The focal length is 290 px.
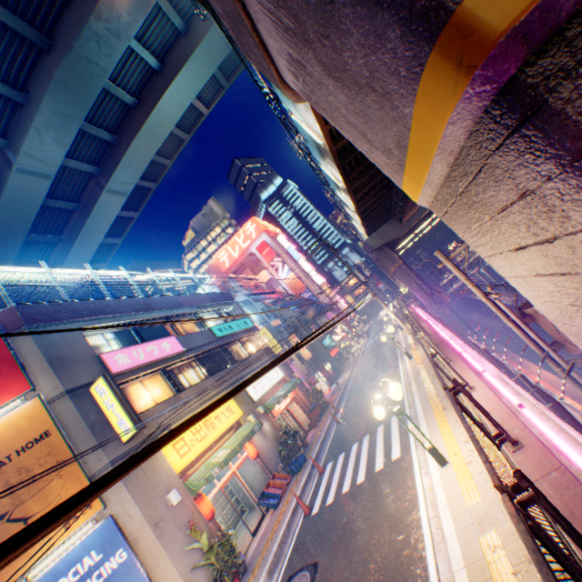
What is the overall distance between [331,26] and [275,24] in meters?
1.33

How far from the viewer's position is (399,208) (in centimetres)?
2631

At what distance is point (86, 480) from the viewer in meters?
9.28

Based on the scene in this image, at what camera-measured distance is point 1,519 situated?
8.40m

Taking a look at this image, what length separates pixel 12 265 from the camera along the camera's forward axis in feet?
70.6

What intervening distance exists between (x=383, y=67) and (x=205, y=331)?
18775 millimetres

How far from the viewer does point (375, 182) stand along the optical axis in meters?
17.8

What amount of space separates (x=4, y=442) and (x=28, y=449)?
762 mm

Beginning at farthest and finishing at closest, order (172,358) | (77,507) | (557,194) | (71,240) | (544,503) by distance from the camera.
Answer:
(71,240) → (172,358) → (544,503) → (557,194) → (77,507)

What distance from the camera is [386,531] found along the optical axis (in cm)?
699

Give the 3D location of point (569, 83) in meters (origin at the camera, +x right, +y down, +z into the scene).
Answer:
(1.54, -1.15, 1.60)

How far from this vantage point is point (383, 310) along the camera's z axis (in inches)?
2803

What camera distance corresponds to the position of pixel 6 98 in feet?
51.3

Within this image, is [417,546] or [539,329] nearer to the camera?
[417,546]

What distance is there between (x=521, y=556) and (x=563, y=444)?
173cm

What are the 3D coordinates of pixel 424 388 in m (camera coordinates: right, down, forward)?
(5.47, 4.01, 11.95)

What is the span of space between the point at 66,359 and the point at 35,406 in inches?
74.7

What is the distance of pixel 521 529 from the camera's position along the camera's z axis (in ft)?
6.82

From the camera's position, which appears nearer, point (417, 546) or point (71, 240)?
point (417, 546)

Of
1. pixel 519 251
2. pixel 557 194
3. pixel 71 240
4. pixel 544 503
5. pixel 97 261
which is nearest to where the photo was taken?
pixel 557 194

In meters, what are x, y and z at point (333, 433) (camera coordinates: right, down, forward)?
(2.44, 8.22, 16.81)

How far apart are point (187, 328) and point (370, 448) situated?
1314 cm

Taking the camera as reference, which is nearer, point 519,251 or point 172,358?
point 519,251
